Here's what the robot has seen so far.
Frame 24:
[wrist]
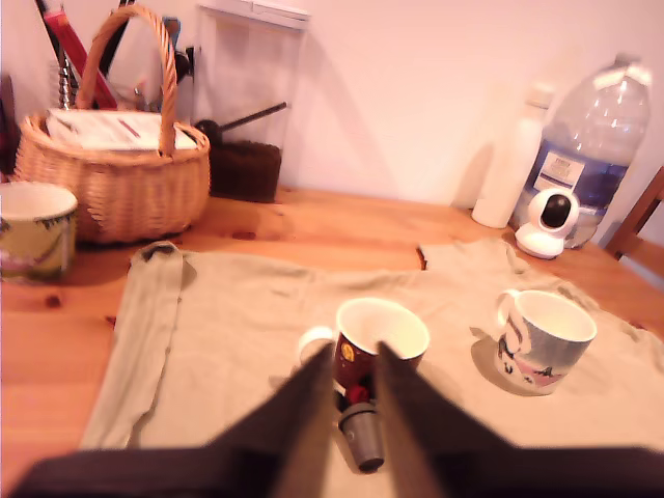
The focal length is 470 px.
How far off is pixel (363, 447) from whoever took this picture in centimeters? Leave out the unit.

35.6

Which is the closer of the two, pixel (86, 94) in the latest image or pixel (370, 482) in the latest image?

pixel (370, 482) in the latest image

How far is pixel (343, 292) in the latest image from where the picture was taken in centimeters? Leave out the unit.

57.4

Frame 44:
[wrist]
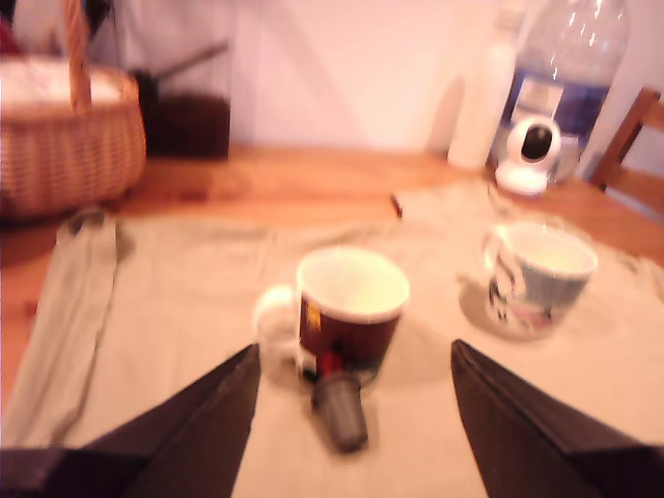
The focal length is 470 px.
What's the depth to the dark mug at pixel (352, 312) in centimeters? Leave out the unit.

30.4

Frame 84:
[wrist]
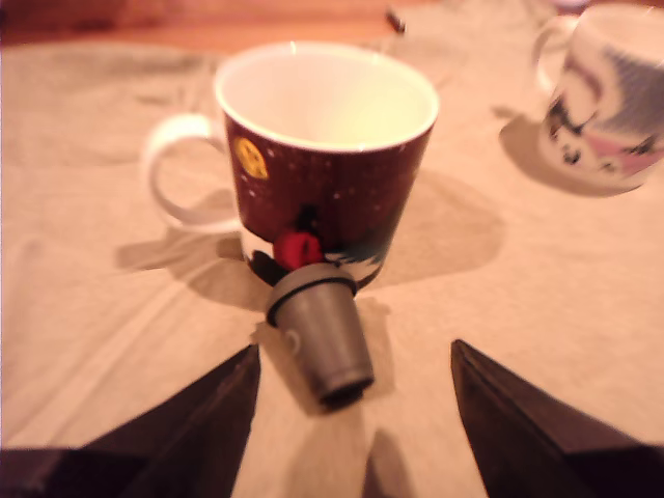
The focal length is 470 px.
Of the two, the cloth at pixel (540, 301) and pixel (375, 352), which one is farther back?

cloth at pixel (540, 301)

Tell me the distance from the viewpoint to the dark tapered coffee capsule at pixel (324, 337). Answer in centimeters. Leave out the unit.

15.7

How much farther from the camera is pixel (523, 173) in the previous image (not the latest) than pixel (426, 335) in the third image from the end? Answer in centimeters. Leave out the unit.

35.1

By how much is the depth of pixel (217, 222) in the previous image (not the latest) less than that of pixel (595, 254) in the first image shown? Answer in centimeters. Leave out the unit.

38.4

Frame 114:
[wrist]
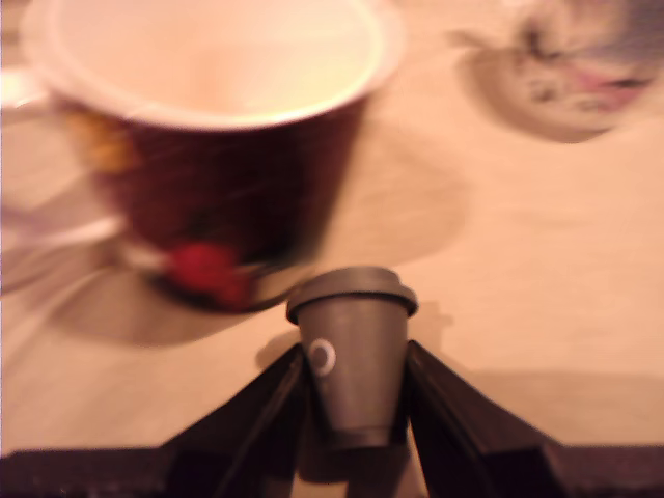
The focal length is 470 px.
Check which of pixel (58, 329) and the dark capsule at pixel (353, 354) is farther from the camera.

pixel (58, 329)

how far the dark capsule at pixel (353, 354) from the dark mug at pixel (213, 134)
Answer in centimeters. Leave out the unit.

5.6

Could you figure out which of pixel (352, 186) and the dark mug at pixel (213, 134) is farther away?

pixel (352, 186)

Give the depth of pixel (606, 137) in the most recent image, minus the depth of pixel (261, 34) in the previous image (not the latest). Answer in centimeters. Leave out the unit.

-18.0

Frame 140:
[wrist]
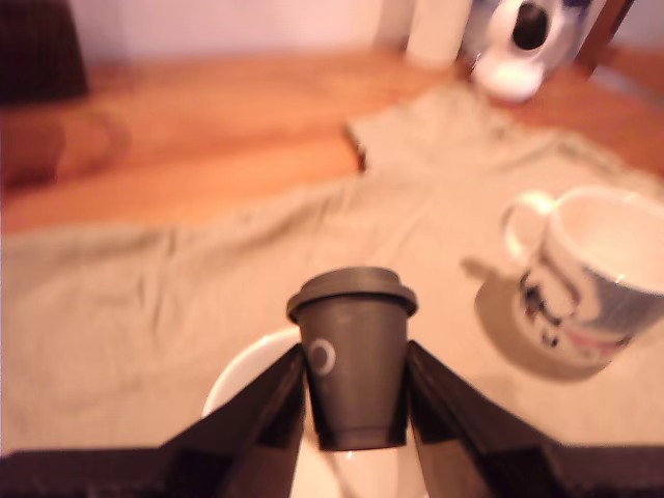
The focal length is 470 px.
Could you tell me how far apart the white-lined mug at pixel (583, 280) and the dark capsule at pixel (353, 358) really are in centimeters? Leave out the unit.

18.2

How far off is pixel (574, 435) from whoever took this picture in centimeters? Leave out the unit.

25.1

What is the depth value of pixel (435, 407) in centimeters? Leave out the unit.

9.4

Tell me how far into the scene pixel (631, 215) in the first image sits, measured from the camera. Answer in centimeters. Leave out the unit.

99.7

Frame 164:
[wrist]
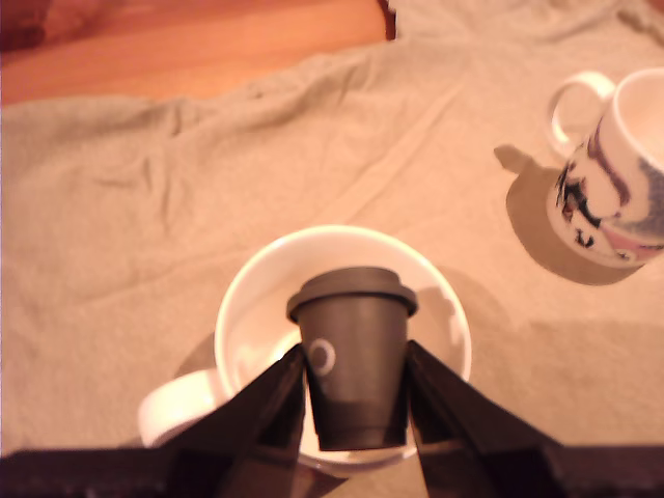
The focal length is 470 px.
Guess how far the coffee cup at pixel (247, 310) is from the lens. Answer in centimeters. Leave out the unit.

16.1

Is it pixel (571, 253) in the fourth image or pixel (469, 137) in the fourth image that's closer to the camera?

pixel (571, 253) in the fourth image

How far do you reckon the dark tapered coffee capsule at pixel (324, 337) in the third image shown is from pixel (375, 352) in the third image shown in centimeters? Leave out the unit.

3.2

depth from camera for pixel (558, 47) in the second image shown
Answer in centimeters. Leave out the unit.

73.4

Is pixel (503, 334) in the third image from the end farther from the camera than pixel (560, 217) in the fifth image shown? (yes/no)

No.

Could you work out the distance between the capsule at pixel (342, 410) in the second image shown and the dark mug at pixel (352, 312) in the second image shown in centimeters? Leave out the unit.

6.3

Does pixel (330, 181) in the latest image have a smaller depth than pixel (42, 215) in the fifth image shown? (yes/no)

Yes.

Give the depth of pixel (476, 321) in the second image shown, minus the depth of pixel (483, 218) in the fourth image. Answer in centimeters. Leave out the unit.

25.6

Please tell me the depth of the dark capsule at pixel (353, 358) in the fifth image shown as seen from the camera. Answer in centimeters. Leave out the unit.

11.1

